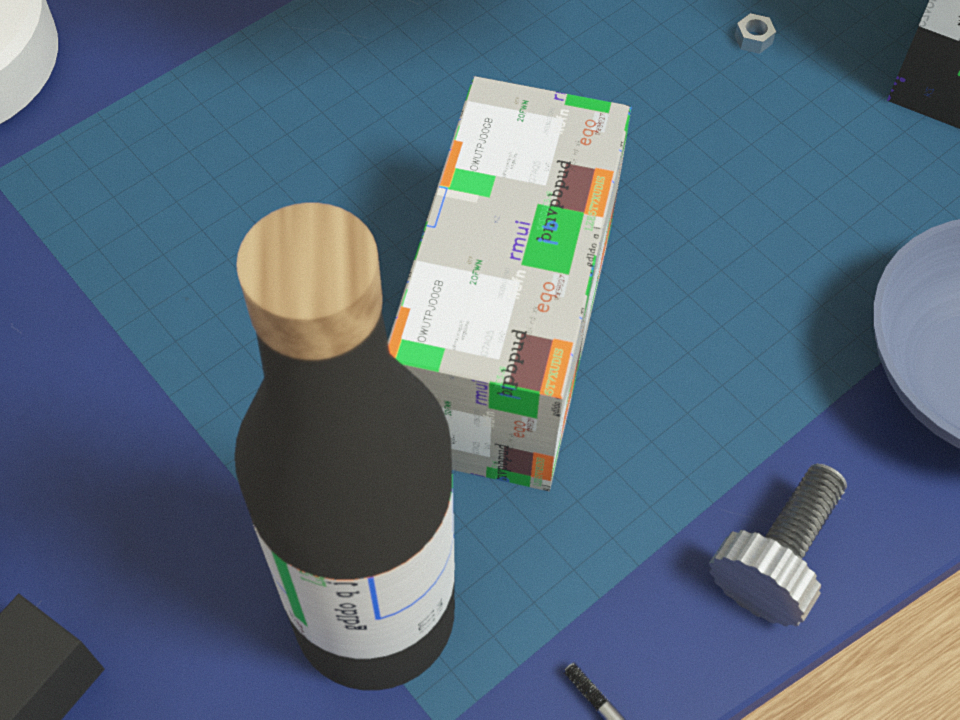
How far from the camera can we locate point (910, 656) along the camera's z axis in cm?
141.4

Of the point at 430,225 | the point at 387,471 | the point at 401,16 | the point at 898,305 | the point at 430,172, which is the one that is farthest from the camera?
the point at 401,16

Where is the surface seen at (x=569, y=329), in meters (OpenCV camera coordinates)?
(0.031, -0.011, 0.445)

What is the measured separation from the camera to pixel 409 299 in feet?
1.48

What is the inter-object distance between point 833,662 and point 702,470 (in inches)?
39.21

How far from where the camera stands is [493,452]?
481 millimetres

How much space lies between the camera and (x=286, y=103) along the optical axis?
1.953ft

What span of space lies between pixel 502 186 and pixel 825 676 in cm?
107.9

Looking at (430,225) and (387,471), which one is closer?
(387,471)

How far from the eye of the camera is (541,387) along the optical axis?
0.43m

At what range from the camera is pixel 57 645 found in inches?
17.04

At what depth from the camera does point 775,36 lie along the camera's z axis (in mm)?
619

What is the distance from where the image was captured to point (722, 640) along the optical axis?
47.2cm

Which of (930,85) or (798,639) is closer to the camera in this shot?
(798,639)

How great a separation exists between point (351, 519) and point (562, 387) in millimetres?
121

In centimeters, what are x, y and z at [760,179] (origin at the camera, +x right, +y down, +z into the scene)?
(12.6, -8.1, 57.6)

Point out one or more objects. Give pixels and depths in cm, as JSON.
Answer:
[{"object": "bolt", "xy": [592, 693], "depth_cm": 45.5}, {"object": "bottle", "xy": [343, 456], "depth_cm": 31.9}]

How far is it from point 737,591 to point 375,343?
23.0 centimetres
